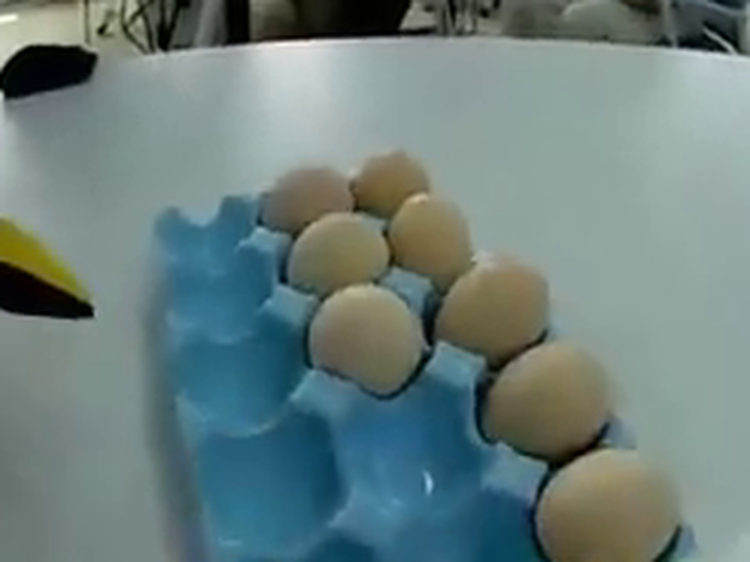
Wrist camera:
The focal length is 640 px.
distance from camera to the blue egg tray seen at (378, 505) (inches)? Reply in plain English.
The camera is separated from the blue egg tray seen at (378, 505) by 7.1 in.
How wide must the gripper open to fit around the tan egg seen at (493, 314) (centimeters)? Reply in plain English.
A grasp on the tan egg seen at (493, 314) requires a jaw opening of about 3.8 cm.
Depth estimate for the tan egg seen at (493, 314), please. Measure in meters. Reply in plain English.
The tan egg seen at (493, 314) is at a depth of 0.236 m.
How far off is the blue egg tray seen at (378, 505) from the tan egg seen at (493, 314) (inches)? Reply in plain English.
The tan egg seen at (493, 314) and the blue egg tray seen at (378, 505) sit about 3.4 in from each other.
